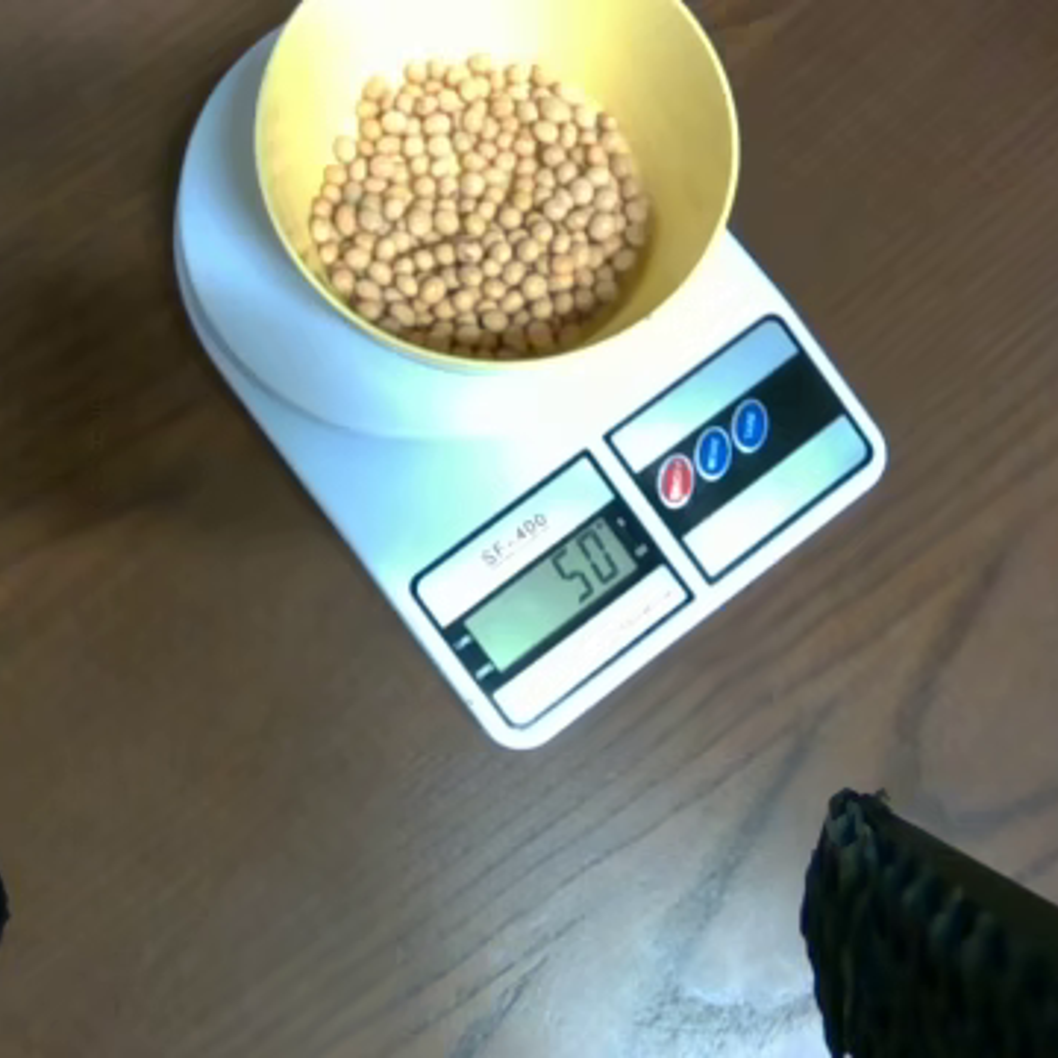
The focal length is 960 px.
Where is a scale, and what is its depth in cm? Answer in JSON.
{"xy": [589, 574], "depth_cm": 28.3}
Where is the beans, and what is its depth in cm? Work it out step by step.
Position in the image: (477, 207)
Edge pixels: (335, 141), (636, 275)
Apparent span = √((636 - 335)² + (275 - 141)²) = 329 px
Real span ≈ 9.2 cm
Depth = focal length · real span / apparent span = 960 · 9.2 / 329 = 26.8 cm
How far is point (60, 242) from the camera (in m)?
0.316
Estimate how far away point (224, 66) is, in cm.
32.6
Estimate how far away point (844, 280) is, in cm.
31.7
